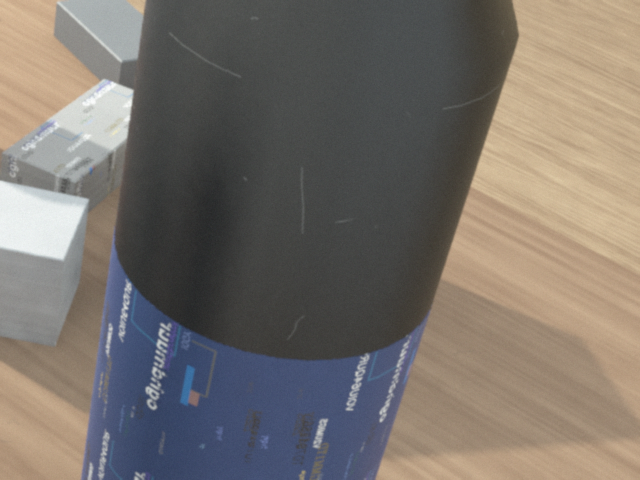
What's the distance from my viewpoint to the spot at pixel 384,86? -> About 257mm.
Which is farther out, the box at 75,147 or the spot at pixel 187,327? -> The box at 75,147.
The spot at pixel 573,445 or the spot at pixel 428,291, which one's closer? -> The spot at pixel 428,291.
how far the box at 75,147 from the spot at pixel 384,86 -> About 359mm.
From this vantage point, how far off is the spot at pixel 182,165? -> About 279mm.
What's the distance to the spot at pixel 405,373 from the camera position? -> About 331mm.
Compute the depth of the spot at pixel 238,134 in camera coordinates. -> About 267mm.
